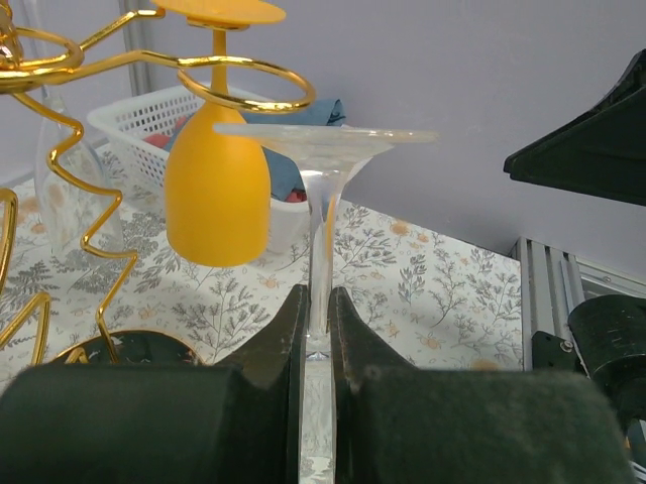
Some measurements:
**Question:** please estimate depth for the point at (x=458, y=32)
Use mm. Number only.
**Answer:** 523

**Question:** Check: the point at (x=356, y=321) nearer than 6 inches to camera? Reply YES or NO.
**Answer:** YES

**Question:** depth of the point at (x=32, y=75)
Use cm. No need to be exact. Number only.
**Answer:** 15

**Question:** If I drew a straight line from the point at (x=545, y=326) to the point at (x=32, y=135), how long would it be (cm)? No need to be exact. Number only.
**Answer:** 78

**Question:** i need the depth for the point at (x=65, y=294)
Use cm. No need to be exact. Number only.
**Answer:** 42

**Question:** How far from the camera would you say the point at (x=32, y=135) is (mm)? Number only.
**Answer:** 584

